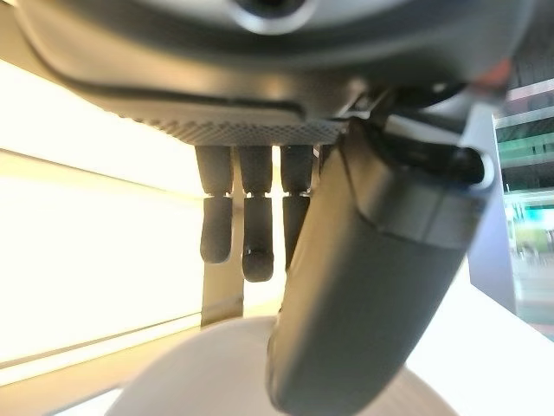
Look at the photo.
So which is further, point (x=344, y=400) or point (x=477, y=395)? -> point (x=477, y=395)
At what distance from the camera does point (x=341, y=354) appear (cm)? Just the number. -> 7.1
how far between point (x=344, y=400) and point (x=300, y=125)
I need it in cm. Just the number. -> 8.1
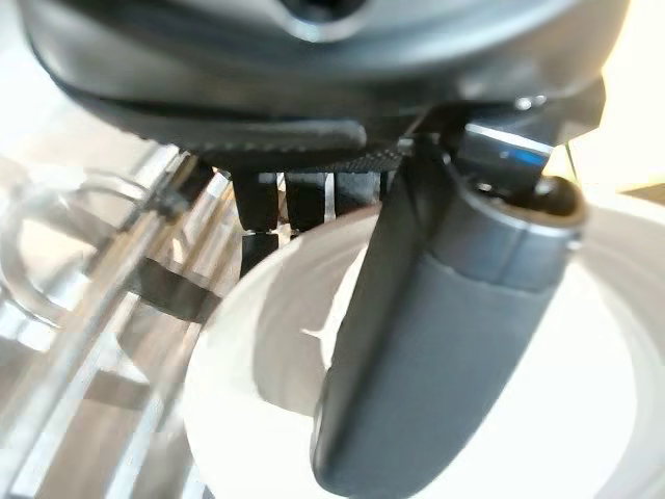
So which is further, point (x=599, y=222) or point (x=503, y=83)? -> point (x=599, y=222)
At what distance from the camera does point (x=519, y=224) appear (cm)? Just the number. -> 4.9
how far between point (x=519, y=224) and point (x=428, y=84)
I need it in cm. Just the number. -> 2.5
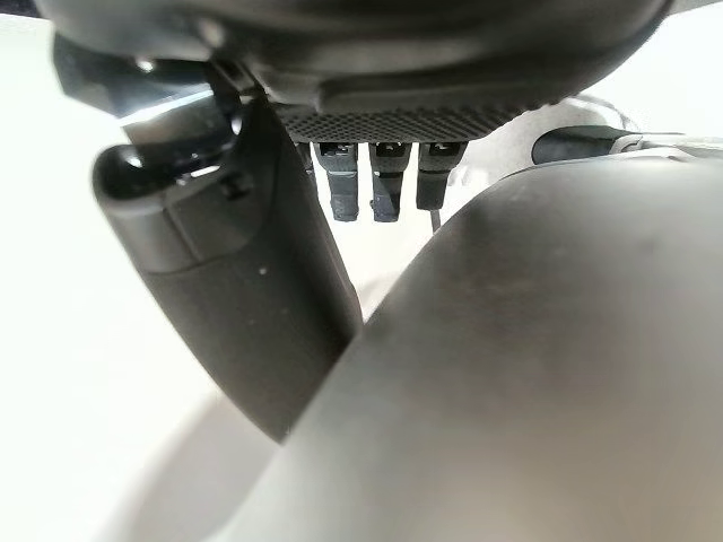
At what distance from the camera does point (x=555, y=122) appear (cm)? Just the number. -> 59.3
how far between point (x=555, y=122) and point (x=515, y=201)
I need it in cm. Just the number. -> 61.7
